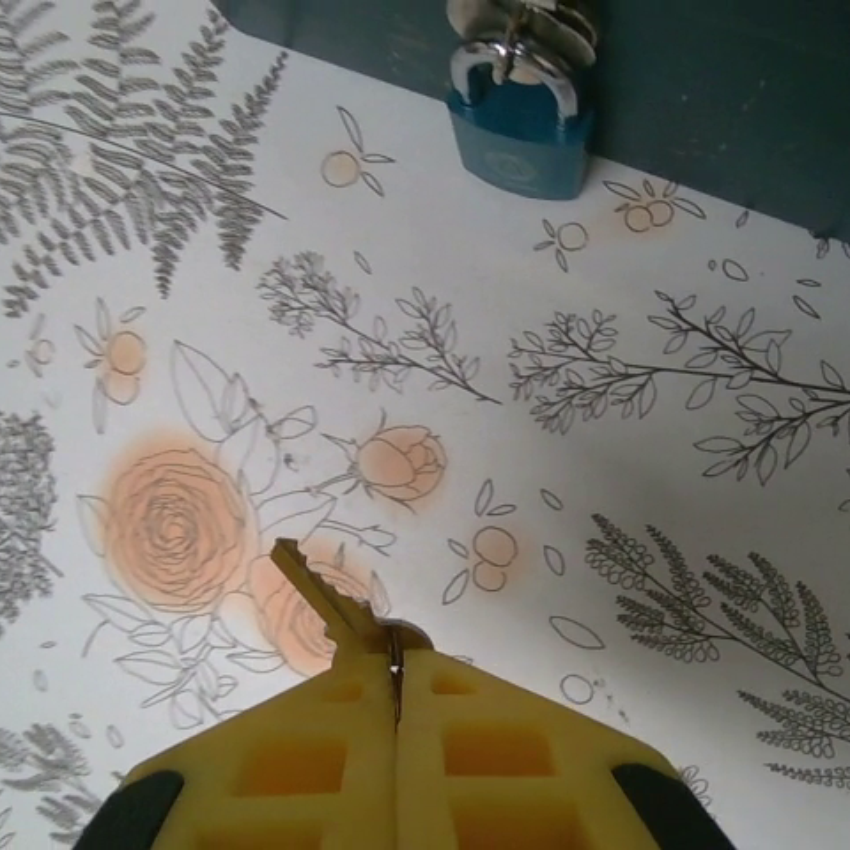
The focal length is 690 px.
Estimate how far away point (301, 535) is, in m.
0.153
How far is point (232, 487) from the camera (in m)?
0.158
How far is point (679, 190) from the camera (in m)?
0.132
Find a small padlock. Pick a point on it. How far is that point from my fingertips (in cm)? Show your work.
Where the fingertips would meet: at (394, 687), depth ≈ 9.3 cm
Small padlock: at (519, 131), depth ≈ 11.6 cm
Ahead = object depth − fingertip depth = 11.6 − 9.3 = 2.3 cm
Right of the fingertips ≈ 2.1 cm
Down from the fingertips ≈ -8.5 cm
Straight-line distance = √(ahead² + right² + down²) = √(2.3² + 2.1² + (-8.5)²) = 9.1 cm
